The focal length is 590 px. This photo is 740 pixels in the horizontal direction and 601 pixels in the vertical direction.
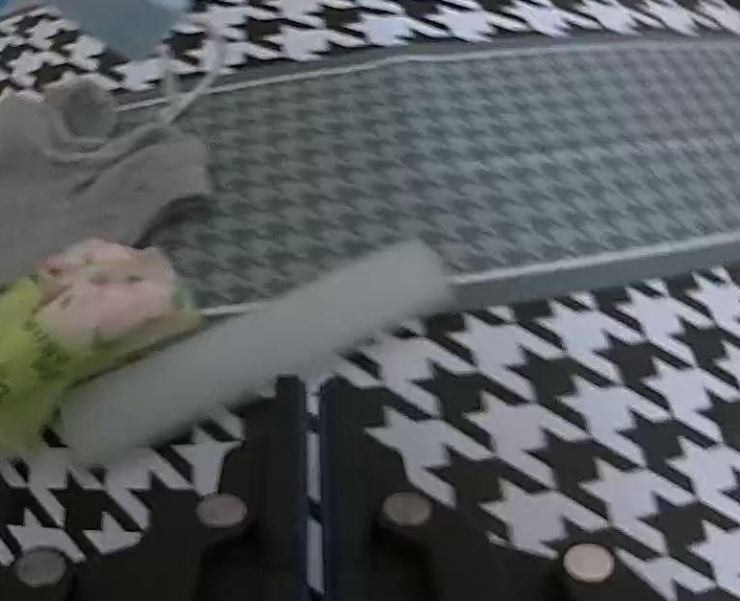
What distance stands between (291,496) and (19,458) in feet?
0.33

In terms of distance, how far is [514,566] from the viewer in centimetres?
7.2

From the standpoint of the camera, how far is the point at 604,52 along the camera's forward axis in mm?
214

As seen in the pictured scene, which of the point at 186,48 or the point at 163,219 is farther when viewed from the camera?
the point at 186,48

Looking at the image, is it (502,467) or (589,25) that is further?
(589,25)

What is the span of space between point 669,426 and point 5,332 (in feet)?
0.55

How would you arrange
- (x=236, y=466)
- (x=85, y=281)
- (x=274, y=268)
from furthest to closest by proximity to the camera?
(x=274, y=268) > (x=85, y=281) > (x=236, y=466)

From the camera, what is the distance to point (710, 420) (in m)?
0.13

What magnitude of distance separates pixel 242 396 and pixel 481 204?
3.55 inches

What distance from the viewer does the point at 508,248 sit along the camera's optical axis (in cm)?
16.6

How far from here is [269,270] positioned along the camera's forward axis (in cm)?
16.7

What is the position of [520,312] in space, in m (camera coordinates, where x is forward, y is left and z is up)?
(0.155, -0.041, -0.004)

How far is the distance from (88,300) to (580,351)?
12.3 cm

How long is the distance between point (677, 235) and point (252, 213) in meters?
0.13

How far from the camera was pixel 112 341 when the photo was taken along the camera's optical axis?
131 mm

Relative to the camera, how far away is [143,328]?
13.5cm

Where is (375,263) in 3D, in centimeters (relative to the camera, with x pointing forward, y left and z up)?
(15.4, -0.1, 1.0)

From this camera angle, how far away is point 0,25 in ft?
0.90

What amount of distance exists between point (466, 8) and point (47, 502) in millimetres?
247

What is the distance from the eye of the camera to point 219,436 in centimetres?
14.1

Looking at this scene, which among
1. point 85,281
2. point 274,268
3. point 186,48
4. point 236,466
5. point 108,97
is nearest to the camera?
point 236,466

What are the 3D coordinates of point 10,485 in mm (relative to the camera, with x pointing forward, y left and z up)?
(133, 96, -53)

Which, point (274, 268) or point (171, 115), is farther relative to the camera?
point (171, 115)
